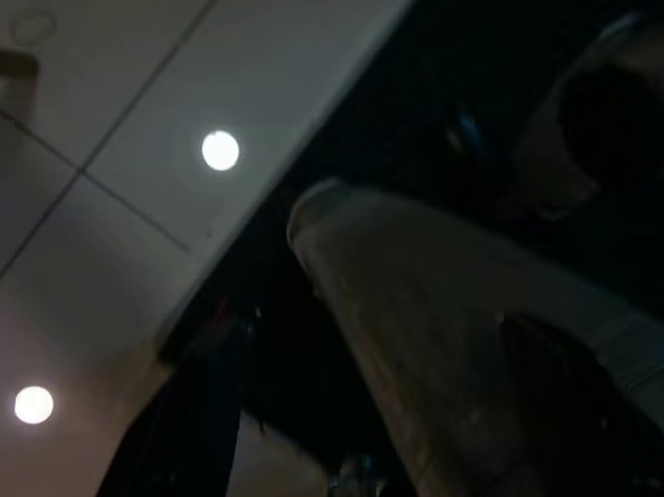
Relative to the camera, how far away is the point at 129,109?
64.3 cm

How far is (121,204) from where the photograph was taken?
647 mm

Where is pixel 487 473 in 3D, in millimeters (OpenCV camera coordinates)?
(33, 48, 103)

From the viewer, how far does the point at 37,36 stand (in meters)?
0.61

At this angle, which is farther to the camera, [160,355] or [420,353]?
[160,355]

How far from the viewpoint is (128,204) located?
649 millimetres

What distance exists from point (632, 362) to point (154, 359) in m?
0.64

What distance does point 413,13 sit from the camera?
0.71 m

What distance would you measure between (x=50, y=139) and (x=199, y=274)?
25.5cm

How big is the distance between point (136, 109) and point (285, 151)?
0.20m

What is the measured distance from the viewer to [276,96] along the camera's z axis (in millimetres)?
685

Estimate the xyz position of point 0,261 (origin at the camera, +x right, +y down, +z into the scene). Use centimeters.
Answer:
(-42.0, 1.6, 61.0)

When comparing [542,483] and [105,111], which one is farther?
[105,111]

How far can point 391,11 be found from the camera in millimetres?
703

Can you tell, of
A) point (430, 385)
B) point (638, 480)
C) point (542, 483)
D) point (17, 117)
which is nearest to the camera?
point (638, 480)

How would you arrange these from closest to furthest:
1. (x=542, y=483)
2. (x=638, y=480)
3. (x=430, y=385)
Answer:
(x=638, y=480) < (x=542, y=483) < (x=430, y=385)

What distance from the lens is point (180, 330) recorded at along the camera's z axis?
65.6cm

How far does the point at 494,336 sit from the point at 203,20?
666 mm

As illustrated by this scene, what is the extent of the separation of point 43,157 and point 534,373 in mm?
674

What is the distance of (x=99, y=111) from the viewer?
63.4cm

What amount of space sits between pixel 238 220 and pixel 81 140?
0.743 feet

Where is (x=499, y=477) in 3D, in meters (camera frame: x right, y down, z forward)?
(0.035, 0.048, 0.101)

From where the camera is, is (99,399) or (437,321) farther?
(99,399)
